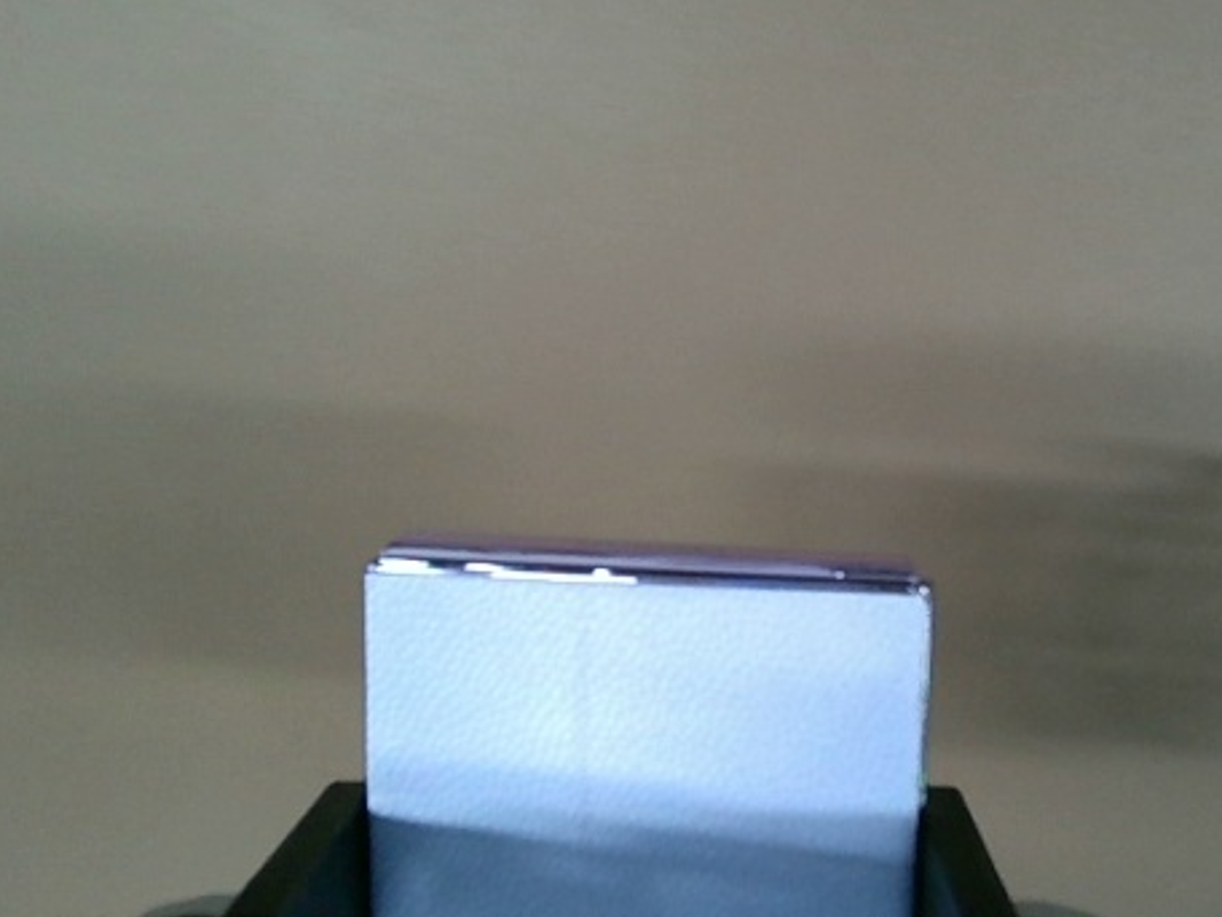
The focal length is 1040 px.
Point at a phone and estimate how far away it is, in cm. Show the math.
Location: (647, 757)
Edge pixels: (371, 812), (917, 812)
Size in pixels = 917 - 371 = 546 px
True size: about 7.1 cm
Depth = focal length * true size / size in pixels = 1040 * 7.1 / 546 = 13.5 cm
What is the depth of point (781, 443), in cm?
33.0
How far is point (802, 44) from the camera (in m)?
0.30
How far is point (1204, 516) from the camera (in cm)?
33.1
